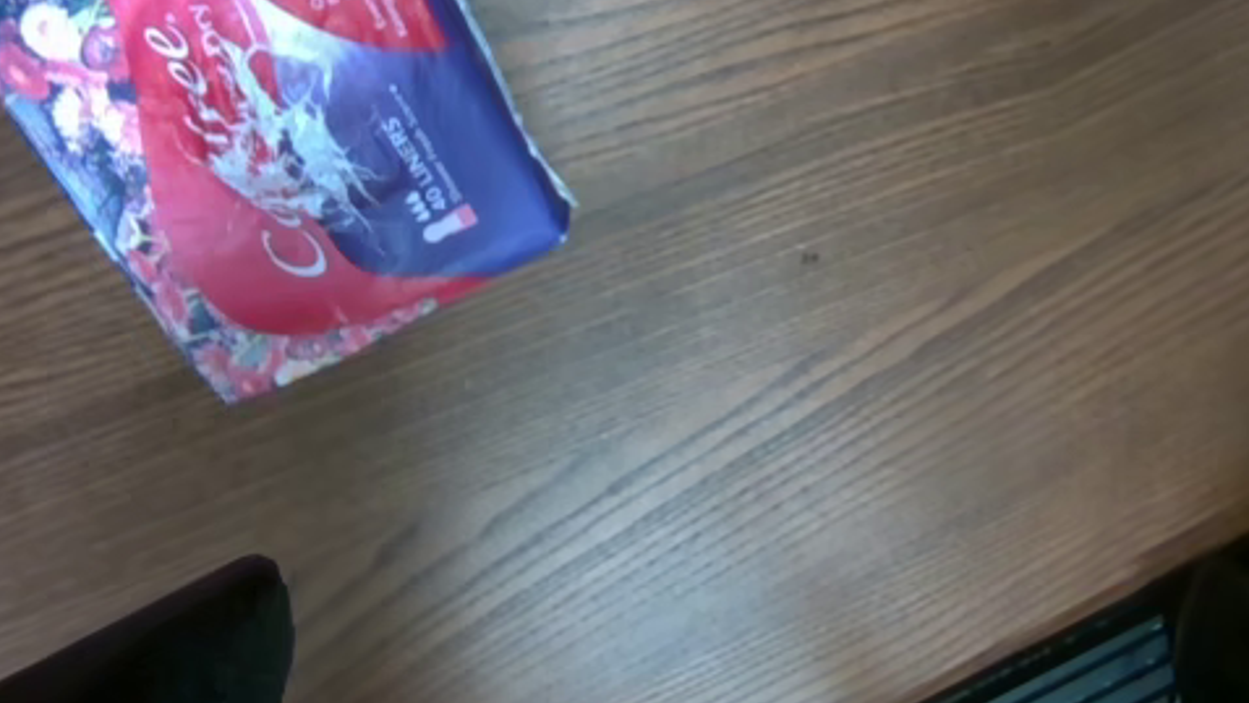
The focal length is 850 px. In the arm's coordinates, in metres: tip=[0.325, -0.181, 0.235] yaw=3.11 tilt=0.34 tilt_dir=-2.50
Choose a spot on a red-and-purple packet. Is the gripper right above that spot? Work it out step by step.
Red-and-purple packet: pixel (241, 77)
Going straight down, the gripper lands at: (546, 242)
Error right in the picture ≈ -0.084 m
Error up in the picture ≈ 0.059 m
Picture right, in the arm's axes = (cos(yaw), sin(yaw)) = (cos(3.11), sin(3.11)) = (-1.000, 0.032)
Picture up, in the arm's axes = (-sin(yaw), cos(yaw)) = (-0.032, -1.000)
Move = error right × picture right + error up × picture up = -0.084 × (-1.000, 0.032) + 0.059 × (-0.032, -1.000) = (0.082, -0.062) m
New position = tip + move = (0.325, -0.181) + (0.082, -0.062) = (0.407, -0.243) m
Length of the move = √(0.082² + (-0.062)²) = 0.103 m
Lined up (within 0.02 m)? 0.103 ≥ 0.02, so no
